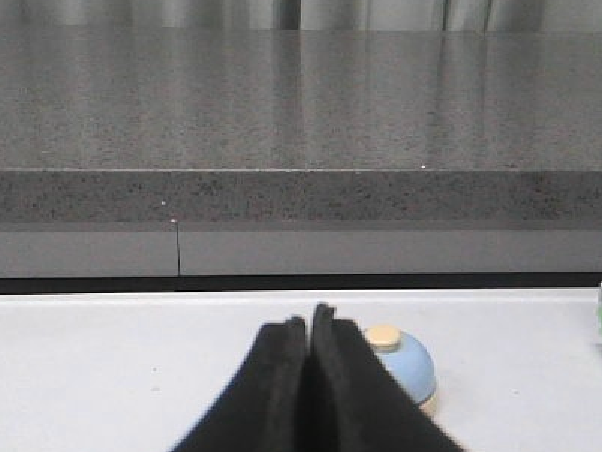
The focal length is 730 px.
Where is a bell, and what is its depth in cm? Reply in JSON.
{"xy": [409, 361], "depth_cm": 40.7}
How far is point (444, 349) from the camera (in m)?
0.479
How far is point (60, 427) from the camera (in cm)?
40.4
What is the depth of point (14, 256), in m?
0.537
